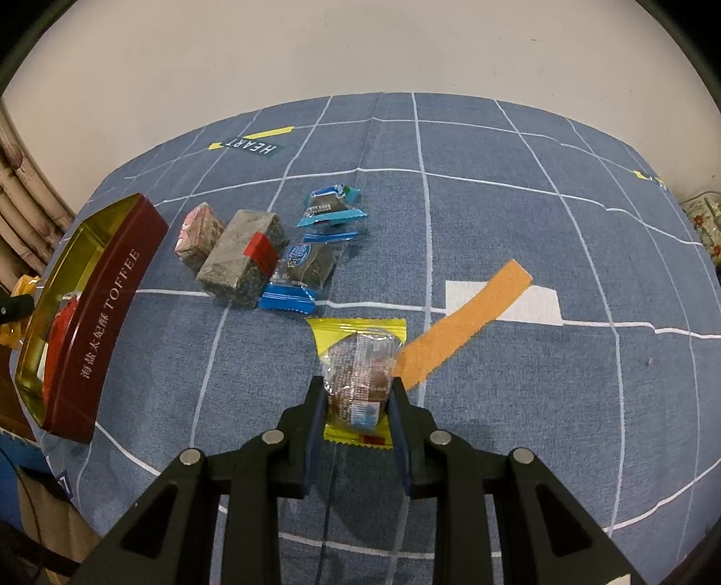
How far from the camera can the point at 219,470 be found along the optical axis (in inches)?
2.51

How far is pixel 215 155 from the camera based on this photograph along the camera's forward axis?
0.296m

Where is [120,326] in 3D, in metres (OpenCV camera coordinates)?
(-0.203, 0.013, 0.175)

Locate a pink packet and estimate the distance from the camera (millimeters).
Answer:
(198, 234), 163 millimeters

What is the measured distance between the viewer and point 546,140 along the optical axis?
0.745ft

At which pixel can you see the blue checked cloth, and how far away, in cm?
(495, 203), 17.9 cm

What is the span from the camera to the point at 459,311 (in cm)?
14.2

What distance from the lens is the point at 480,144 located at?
0.224 m

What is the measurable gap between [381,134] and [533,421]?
0.284m

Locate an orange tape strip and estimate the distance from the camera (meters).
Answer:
(463,324), 0.138 meters

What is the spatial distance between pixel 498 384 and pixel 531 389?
19 millimetres

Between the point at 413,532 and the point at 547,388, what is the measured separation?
96mm

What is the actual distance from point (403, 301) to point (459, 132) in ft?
0.742

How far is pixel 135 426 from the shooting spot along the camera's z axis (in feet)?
0.431

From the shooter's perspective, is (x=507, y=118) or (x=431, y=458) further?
(x=507, y=118)

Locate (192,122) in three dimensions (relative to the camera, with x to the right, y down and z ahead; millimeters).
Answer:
(-321, -372, 378)

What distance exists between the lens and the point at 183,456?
0.201ft

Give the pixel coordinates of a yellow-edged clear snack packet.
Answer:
[361,364]

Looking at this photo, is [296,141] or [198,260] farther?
[296,141]

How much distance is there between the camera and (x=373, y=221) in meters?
0.183

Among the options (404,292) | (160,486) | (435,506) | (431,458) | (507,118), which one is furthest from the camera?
(507,118)

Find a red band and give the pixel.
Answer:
(262, 254)
